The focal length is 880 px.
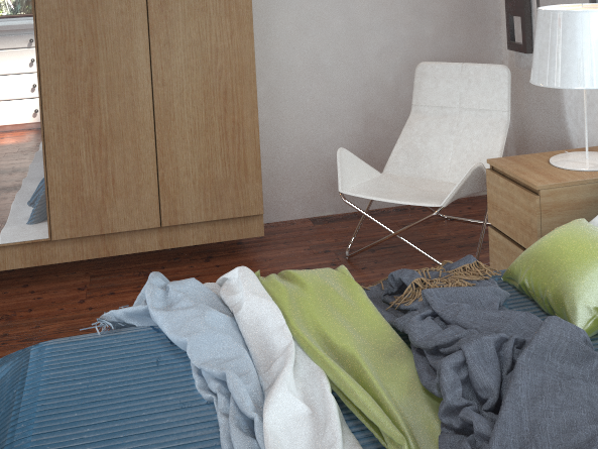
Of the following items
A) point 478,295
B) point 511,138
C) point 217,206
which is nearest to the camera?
point 478,295

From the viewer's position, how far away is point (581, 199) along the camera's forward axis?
3.09m

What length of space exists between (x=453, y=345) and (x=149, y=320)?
3.23 feet

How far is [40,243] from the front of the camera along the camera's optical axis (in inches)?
151

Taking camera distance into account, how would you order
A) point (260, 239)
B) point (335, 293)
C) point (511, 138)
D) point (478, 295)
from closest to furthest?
point (478, 295) < point (335, 293) < point (260, 239) < point (511, 138)

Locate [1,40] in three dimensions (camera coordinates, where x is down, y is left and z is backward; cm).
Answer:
(-73, 120, -355)

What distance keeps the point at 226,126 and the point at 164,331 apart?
1450 millimetres

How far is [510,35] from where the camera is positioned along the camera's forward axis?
4.39 meters

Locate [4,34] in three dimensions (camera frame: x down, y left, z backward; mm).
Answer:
(-753, 1186, -3548)

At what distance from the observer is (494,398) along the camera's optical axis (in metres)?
1.88

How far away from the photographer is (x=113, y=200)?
150 inches

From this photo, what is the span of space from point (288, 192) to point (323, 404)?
8.35 feet

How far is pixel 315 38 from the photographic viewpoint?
4.39 meters

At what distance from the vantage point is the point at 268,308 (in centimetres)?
253

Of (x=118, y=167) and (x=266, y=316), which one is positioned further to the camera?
(x=118, y=167)

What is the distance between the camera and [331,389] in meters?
2.15

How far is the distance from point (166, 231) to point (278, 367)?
1.76 metres

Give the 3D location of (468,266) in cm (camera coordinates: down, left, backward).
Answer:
(13, -52, -279)

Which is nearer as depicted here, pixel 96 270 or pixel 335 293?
pixel 335 293

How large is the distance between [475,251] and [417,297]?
4.96ft

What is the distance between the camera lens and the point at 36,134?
3.69 metres

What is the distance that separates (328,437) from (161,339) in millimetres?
798

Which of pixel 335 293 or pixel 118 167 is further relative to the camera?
pixel 118 167
